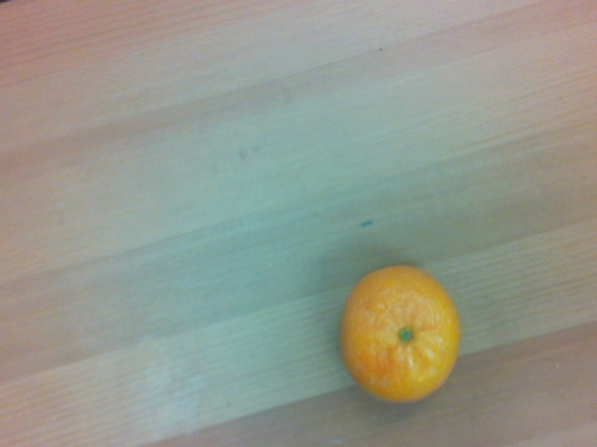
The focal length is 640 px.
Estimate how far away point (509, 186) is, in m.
0.301
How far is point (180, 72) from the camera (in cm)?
30.3
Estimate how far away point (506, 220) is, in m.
0.300
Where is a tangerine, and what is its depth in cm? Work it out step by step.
Pixel: (401, 334)
Edges: (400, 266), (400, 402)
Size in the image = 402 - 266 = 136 px
True size: about 5.6 cm
Distance = focal length * true size / size in the image = 640 * 5.6 / 136 = 26.4 cm
